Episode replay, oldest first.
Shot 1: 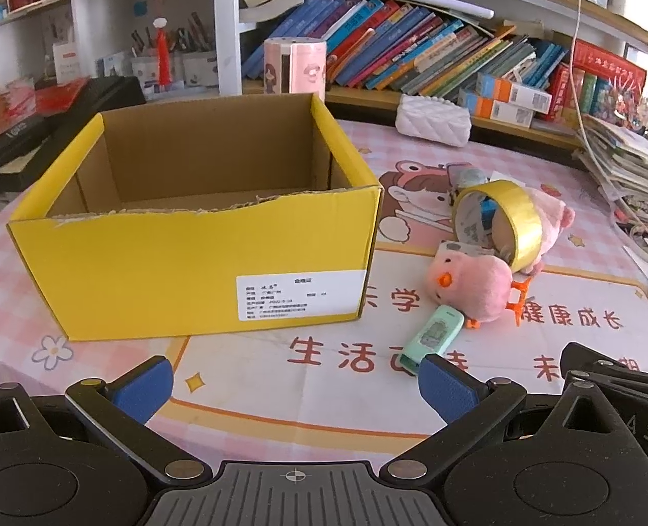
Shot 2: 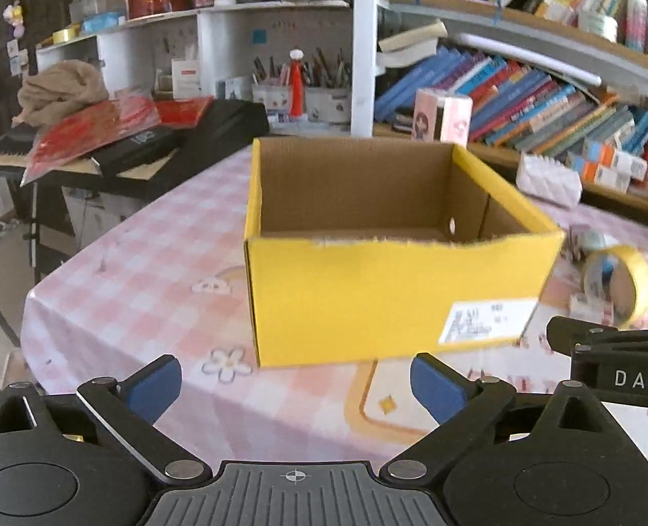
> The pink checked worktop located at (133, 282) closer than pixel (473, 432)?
Nope.
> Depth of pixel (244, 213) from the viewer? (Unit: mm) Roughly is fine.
About 495 mm.
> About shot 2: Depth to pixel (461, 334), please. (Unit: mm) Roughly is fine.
About 294 mm.
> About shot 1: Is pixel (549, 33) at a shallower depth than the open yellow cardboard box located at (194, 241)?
Nope.
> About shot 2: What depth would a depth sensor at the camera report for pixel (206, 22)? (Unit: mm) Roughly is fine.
About 753 mm.
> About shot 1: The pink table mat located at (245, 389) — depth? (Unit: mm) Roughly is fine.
About 242 mm.
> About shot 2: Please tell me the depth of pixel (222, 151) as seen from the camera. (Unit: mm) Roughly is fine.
About 690 mm.
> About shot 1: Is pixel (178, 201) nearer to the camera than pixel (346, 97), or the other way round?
Pixel (178, 201).
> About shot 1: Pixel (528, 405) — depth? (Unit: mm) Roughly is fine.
About 84 mm.
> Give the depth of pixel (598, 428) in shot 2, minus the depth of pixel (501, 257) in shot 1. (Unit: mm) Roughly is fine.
-266 mm.
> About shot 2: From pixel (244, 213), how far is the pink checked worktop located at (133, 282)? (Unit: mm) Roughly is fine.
About 183 mm.
